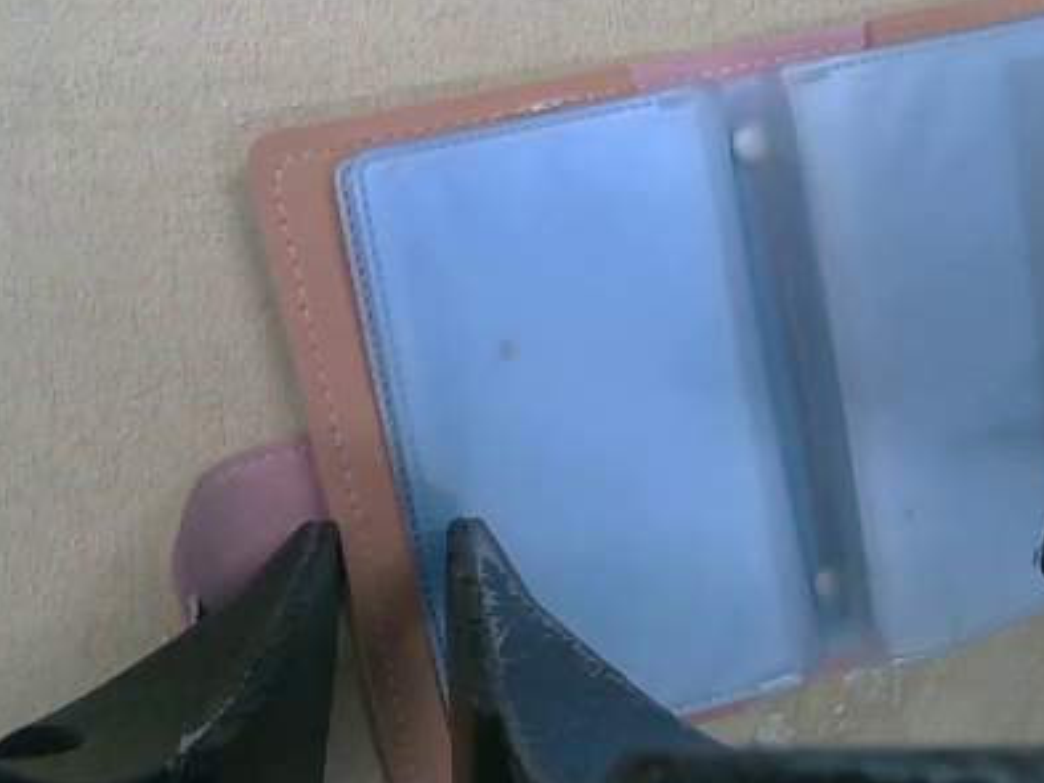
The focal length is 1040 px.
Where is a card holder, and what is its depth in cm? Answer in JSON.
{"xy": [745, 346], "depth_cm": 15.9}
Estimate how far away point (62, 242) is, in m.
0.141
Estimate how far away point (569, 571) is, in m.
0.156
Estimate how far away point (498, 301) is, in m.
0.149
